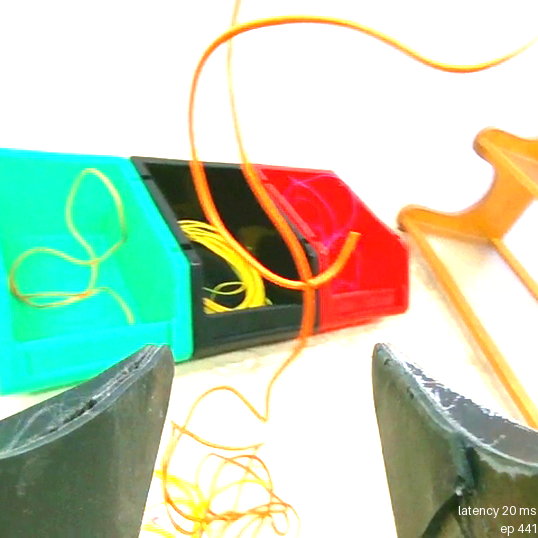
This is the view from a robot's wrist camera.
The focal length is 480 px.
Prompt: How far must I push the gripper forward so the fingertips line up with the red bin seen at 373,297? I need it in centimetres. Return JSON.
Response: {"value_cm": 21.2}

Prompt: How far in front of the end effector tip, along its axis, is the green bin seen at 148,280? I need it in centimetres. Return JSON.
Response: {"value_cm": 15.9}

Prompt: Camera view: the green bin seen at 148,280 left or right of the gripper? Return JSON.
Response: {"value": "left"}

